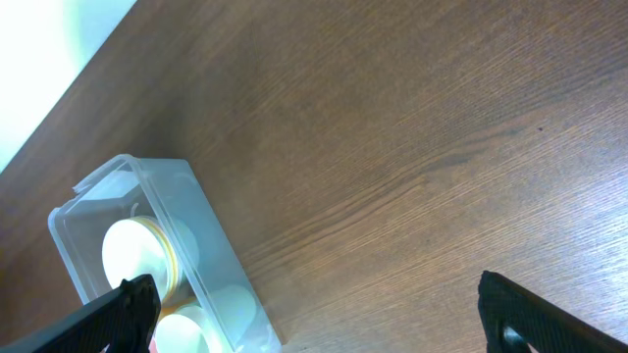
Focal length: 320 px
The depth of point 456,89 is 12.3in.
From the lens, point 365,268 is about 14.4in away.
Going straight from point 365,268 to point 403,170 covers 4.8in.
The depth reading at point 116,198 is 18.2in.
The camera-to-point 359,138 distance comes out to 13.9in.
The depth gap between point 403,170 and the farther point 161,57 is 4.2in.
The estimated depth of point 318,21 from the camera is 14.1in.
